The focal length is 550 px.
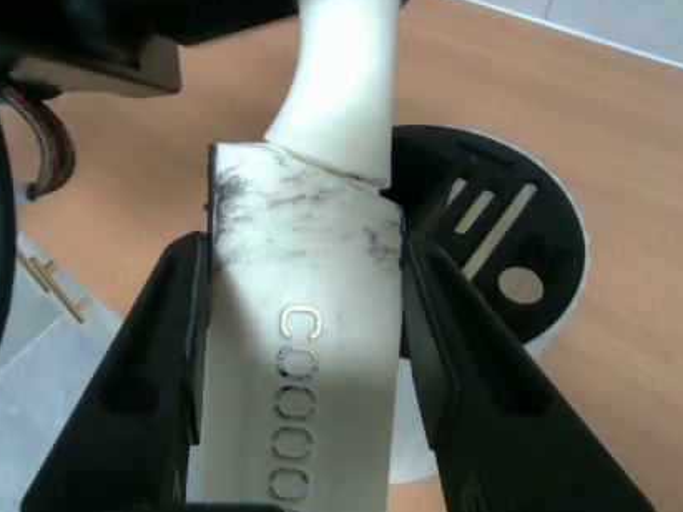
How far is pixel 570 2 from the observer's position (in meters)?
0.638

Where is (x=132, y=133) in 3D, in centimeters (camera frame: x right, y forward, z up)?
(-25.4, 63.2, 14.8)

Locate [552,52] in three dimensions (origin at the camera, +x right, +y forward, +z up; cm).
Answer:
(24.4, 67.9, 23.9)

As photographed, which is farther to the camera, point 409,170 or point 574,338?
point 574,338

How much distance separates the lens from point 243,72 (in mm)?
692

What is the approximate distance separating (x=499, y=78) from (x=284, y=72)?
0.254 m

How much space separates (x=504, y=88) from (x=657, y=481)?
428 millimetres

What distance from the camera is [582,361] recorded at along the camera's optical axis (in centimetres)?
45.8

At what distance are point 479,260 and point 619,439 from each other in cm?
24.4

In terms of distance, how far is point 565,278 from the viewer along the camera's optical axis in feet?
0.864

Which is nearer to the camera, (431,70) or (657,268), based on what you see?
(657,268)

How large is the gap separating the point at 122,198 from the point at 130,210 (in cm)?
2.2

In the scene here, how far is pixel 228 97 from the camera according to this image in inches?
26.12

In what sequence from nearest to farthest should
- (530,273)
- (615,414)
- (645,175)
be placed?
(530,273), (615,414), (645,175)

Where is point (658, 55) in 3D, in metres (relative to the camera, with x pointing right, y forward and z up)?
(0.328, 0.620, 0.210)

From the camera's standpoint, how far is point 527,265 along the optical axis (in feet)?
0.883

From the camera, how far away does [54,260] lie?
0.522m

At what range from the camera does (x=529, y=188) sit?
0.972ft

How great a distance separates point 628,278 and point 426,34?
387 millimetres

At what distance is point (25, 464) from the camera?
1308 mm

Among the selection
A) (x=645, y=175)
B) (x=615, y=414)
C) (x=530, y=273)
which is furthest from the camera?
(x=645, y=175)
